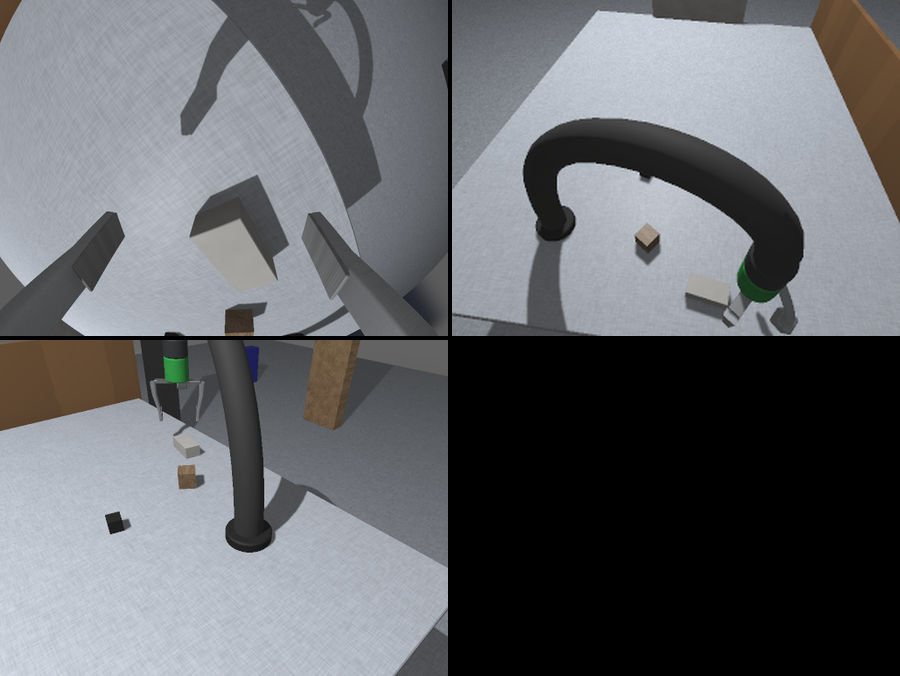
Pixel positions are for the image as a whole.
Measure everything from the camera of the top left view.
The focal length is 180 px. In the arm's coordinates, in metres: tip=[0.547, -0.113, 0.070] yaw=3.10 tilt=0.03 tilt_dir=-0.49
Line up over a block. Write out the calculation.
Block: pixel (234, 246)
Where the gripper would land: (217, 177)
Offset right in the picture ≈ 0.013 m
Offset up in the picture ≈ -0.043 m
Picture right, in the arm's axes = (cos(yaw), sin(yaw)) = (cos(3.10), sin(3.10)) = (-0.999, 0.042)
Picture up, in the arm's axes = (-sin(yaw), cos(yaw)) = (-0.042, -0.999)
Move = offset right * picture right + offset up * picture up = 0.013 * (-0.999, 0.042) + (-0.043) * (-0.042, -0.999) = (-0.011, 0.044) m
Target = tip + move = (0.547, -0.113) + (-0.011, 0.044) = (0.536, -0.069) m
Length of the move = sqrt((-0.011)^2 + 0.044^2) = 0.045 m
Lined up to begin with (within 0.02 m)? 0.045 >= 0.02, so no
